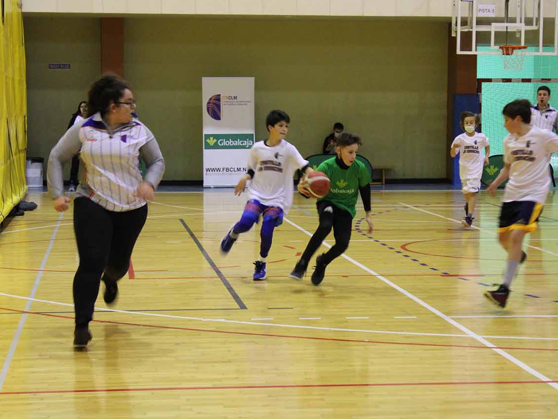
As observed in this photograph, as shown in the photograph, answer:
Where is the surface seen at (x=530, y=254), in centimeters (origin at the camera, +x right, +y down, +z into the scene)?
(286, 51, 948)

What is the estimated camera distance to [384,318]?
6.32 m

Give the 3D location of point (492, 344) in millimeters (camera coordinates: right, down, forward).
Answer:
(1403, 882, 5462)

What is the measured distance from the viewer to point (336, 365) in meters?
4.98

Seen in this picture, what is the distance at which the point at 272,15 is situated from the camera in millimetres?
18018

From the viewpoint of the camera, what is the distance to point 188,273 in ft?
27.3

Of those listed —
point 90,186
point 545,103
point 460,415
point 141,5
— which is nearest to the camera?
point 460,415

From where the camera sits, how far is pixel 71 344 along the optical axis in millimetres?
5511

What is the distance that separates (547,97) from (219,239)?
5.29 meters

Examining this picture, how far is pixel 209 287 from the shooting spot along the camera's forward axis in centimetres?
759

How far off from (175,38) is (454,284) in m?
13.6

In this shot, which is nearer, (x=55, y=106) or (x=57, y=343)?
(x=57, y=343)

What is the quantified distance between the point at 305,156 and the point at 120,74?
4805 millimetres

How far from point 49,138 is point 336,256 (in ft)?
45.3

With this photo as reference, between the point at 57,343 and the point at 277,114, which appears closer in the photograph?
the point at 57,343

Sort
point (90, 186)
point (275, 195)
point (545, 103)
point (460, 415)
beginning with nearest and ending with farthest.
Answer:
point (460, 415) < point (90, 186) < point (275, 195) < point (545, 103)

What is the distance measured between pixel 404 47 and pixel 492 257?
1200 centimetres

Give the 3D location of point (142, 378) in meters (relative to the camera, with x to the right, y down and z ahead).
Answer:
(-0.77, 0.95, 4.73)

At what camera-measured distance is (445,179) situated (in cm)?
2100

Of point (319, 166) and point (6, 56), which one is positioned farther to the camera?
point (6, 56)

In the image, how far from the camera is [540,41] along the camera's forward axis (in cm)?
1612

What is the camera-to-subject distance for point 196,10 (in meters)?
17.8

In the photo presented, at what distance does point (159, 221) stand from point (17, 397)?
862 cm
